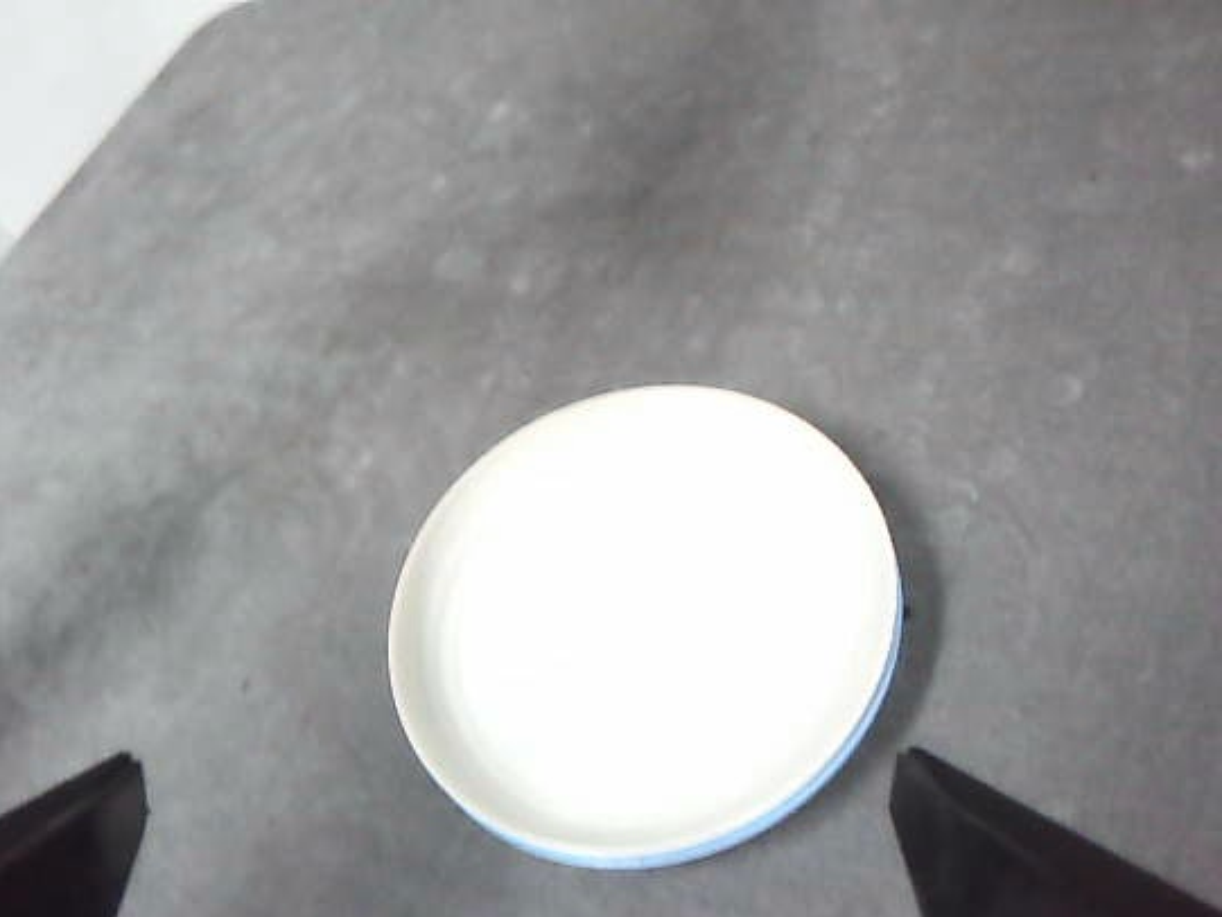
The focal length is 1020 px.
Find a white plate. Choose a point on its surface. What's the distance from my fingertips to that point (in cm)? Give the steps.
Where the fingertips would meet: pixel (525, 783), depth ≈ 12.3 cm
White plate: pixel (647, 615), depth ≈ 42.2 cm
Forward = object depth - fingertip depth = 42.2 - 12.3 = 29.9 cm
Right of the fingertips ≈ 5.3 cm
Down from the fingertips ≈ 0.2 cm
Distance = sqrt(forward^2 + right^2 + down^2) = sqrt(29.9^2 + 5.3^2 + 0.2^2) = 30.4 cm
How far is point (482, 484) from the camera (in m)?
0.478
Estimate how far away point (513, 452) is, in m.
0.476
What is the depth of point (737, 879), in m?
0.357
